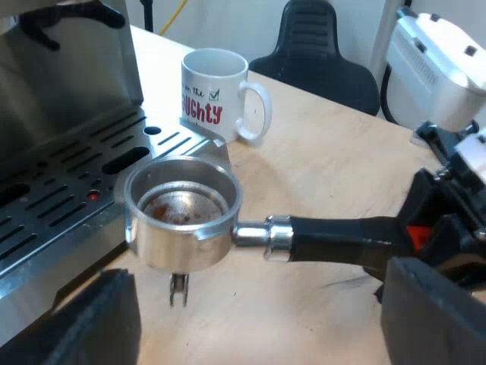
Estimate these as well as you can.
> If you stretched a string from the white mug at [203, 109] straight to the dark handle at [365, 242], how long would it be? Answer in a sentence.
I get 33.9 centimeters.
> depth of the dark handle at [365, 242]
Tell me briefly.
Depth: 26.4 centimeters.
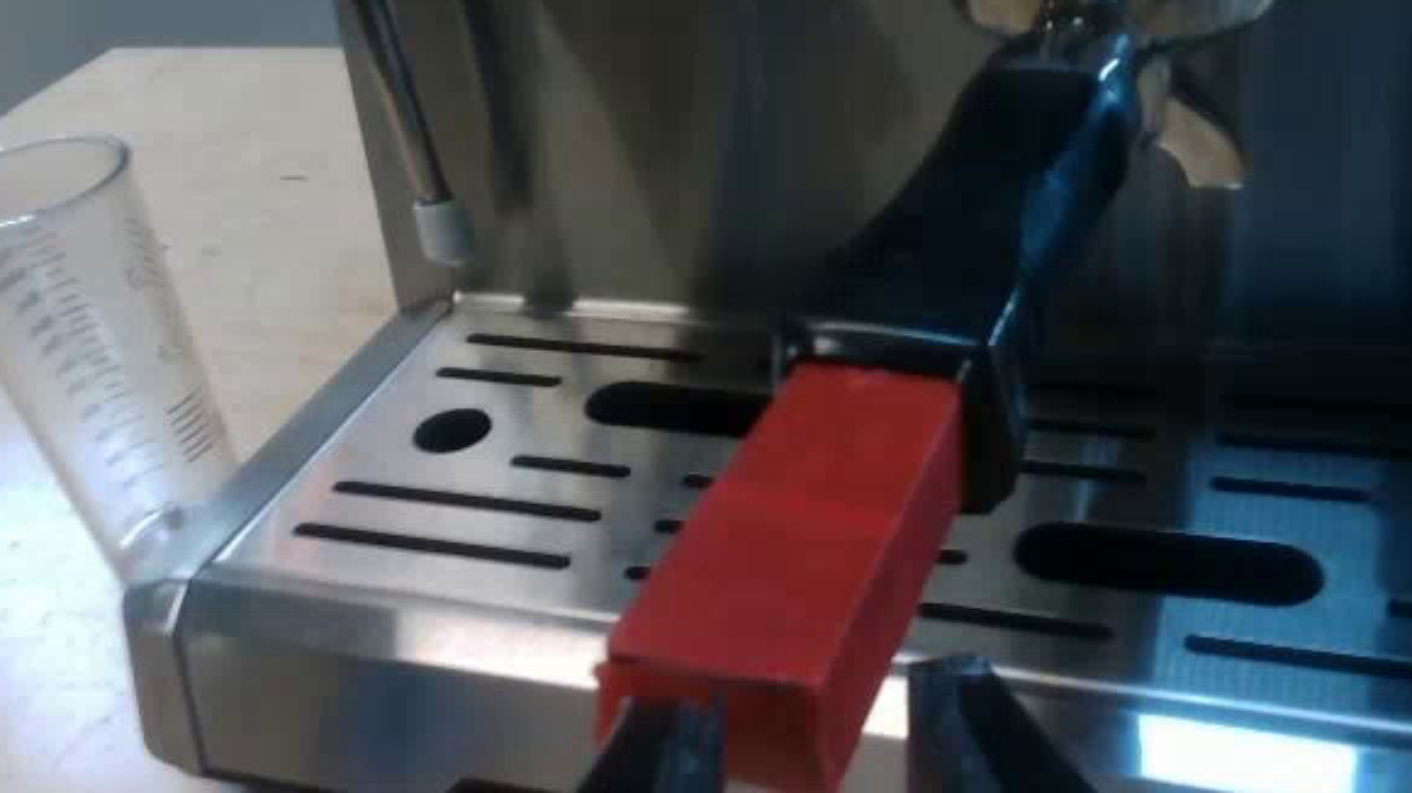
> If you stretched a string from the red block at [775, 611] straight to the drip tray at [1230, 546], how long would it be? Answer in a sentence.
I get 17.7 centimeters.
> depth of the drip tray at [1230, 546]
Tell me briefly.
Depth: 28.5 centimeters.
